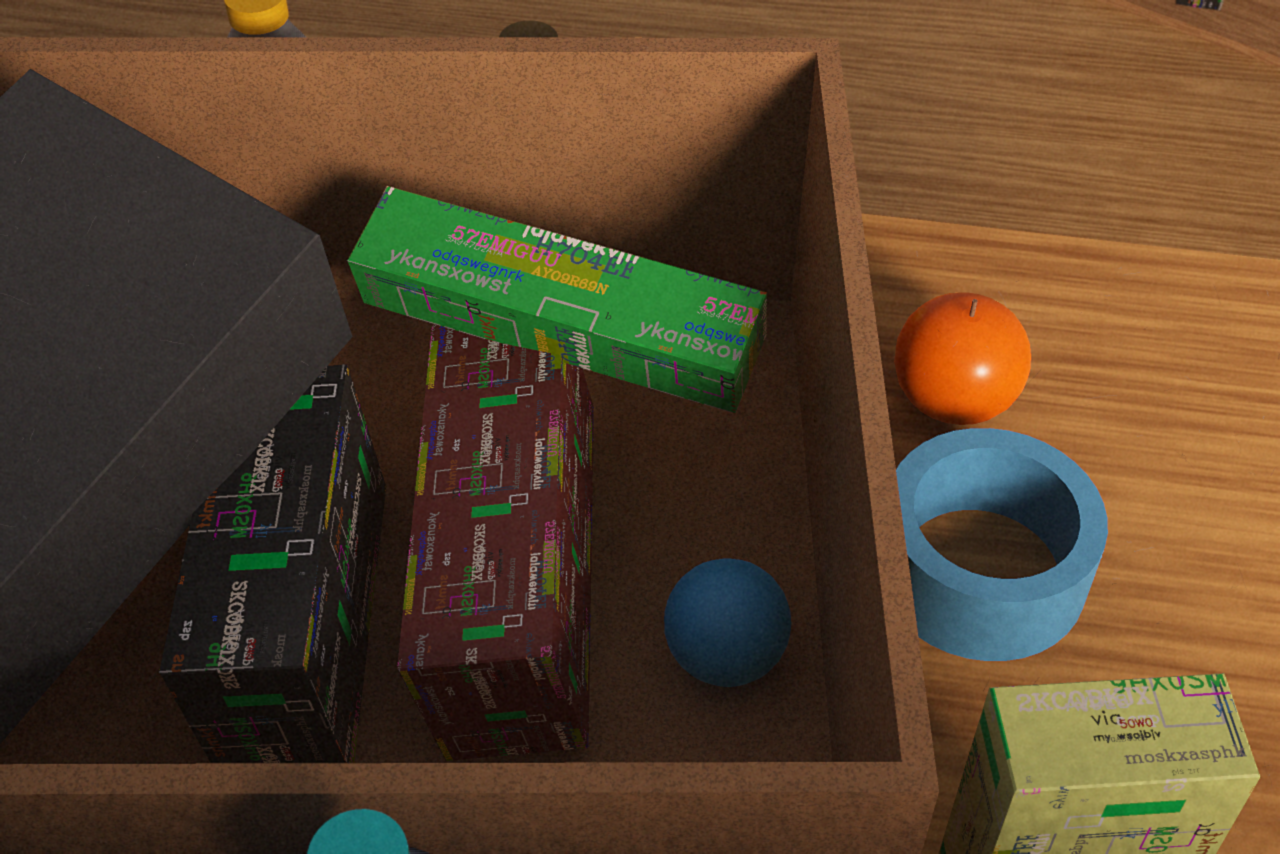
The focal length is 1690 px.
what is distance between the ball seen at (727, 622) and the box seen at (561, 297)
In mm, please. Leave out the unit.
163

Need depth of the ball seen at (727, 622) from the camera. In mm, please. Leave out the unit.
729

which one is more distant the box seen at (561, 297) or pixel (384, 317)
pixel (384, 317)

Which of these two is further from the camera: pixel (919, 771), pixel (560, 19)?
pixel (560, 19)

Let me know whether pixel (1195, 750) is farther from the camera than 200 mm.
yes

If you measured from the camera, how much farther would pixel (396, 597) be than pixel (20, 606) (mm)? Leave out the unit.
159

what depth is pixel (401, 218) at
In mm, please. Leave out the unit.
787

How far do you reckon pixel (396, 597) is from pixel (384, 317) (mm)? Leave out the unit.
185

